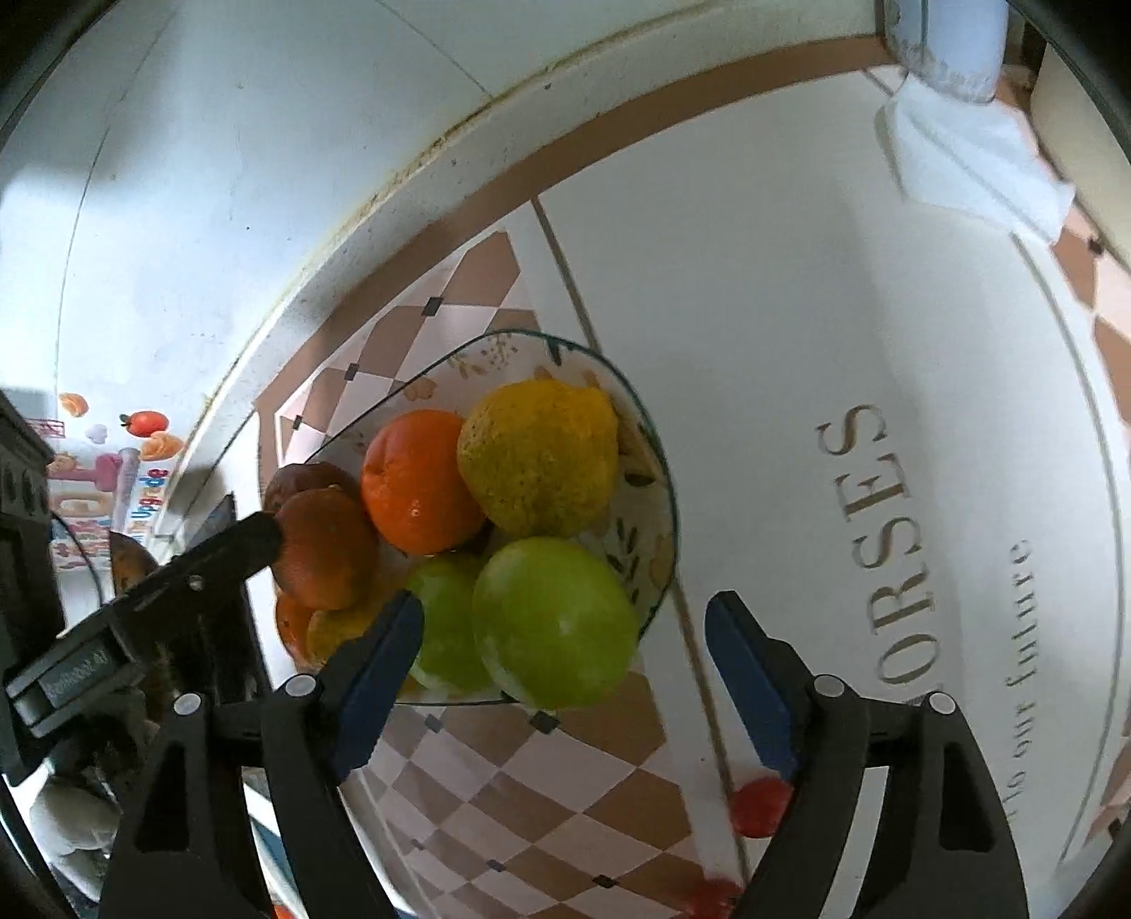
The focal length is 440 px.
**Using the usual image convention with the origin at the top-left corner, which has a smaller row index: the yellow fruit located at x=536, y=451 or the green apple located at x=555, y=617?**
The yellow fruit

**If the robot must leave behind whichever item appears nearer the top of the photo, which of the yellow fruit located at x=536, y=451 or the green apple does it take?**
The green apple

